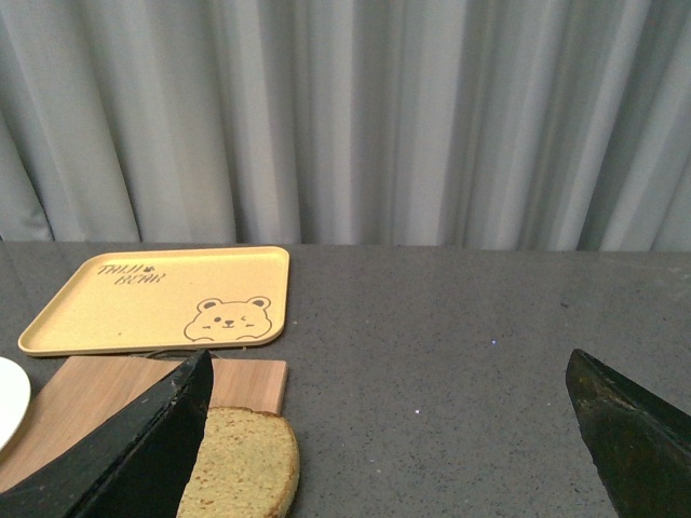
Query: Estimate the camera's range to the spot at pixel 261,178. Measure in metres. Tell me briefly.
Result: Roughly 0.686 meters.
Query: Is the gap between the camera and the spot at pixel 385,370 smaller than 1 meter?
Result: yes
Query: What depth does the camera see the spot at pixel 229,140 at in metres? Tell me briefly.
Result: Roughly 0.686 meters from the viewpoint.
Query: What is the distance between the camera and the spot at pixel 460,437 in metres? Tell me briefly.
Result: 0.394 meters from the camera.
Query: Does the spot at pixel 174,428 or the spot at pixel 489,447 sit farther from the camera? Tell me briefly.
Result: The spot at pixel 489,447 is farther.
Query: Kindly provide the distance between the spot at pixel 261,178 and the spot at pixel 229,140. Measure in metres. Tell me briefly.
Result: Approximately 0.080 meters.
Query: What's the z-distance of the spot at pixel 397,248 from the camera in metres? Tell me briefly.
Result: Looks like 0.717 meters.
